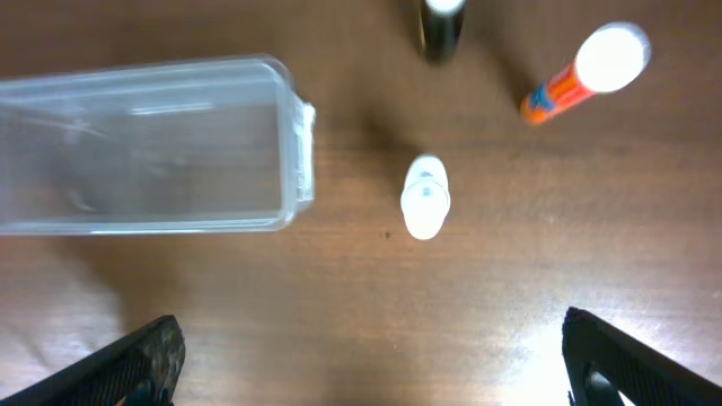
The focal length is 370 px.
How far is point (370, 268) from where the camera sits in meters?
0.373

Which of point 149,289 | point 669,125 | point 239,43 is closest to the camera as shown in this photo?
point 669,125

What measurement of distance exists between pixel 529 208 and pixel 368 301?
18.2 cm

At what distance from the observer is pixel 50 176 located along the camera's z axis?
0.429 metres

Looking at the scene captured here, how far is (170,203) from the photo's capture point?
0.405 metres

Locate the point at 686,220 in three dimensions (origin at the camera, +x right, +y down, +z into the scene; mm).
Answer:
(296, 17, 327)

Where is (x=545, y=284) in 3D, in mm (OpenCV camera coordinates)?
(179, 79, 347)

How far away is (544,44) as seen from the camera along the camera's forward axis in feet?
1.117

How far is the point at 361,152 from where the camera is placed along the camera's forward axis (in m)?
0.370

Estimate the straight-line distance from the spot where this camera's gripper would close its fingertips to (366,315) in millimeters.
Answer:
292

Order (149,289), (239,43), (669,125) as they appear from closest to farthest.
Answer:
(669,125)
(239,43)
(149,289)

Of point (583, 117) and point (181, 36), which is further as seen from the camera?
point (181, 36)

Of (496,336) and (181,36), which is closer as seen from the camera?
(496,336)

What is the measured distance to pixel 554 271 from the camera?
1.133ft

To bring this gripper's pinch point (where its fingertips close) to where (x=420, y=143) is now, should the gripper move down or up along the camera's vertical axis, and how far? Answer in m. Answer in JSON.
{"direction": "up", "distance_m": 0.092}

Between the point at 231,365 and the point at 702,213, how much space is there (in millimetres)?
485

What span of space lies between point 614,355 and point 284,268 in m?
0.341

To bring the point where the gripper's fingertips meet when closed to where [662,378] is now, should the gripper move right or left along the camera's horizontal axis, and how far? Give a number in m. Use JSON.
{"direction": "right", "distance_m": 0.054}

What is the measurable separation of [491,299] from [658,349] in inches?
6.05

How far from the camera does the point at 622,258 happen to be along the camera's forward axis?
1.102 ft

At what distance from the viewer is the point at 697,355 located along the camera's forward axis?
0.329 meters

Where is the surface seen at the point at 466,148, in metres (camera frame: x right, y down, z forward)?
(0.105, -0.052, 0.354)

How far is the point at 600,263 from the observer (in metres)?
0.339

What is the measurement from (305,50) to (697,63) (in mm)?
361

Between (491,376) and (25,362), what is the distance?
545 millimetres

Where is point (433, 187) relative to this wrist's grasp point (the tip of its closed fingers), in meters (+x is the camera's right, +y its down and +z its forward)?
(0.047, -0.043, 0.130)
